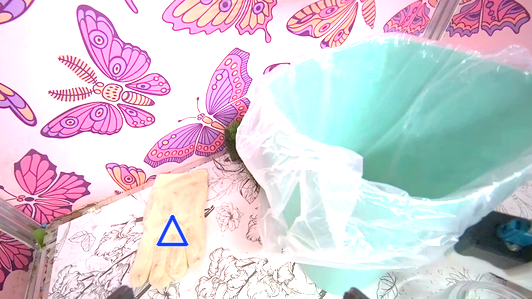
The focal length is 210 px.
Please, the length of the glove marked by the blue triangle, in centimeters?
24.5
